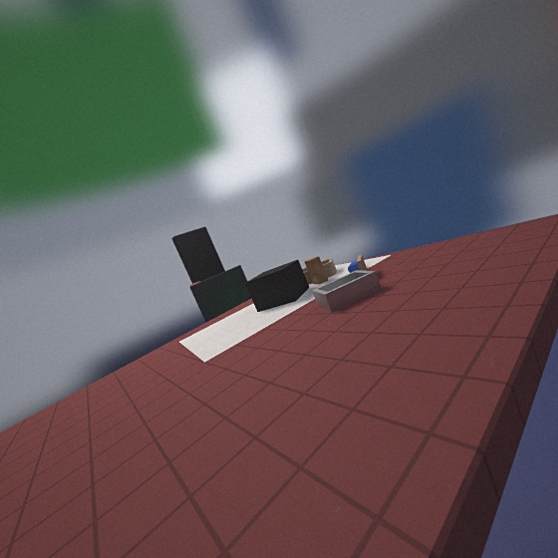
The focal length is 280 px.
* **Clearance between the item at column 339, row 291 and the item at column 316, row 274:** 151 mm
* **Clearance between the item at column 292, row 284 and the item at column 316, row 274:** 16 mm
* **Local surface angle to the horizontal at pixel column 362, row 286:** 90°
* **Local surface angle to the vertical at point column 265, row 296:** 0°
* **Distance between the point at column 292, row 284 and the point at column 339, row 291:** 171 mm
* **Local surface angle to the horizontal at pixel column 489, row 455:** 90°
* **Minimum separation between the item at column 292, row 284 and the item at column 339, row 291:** 99 mm
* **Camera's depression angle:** 7°
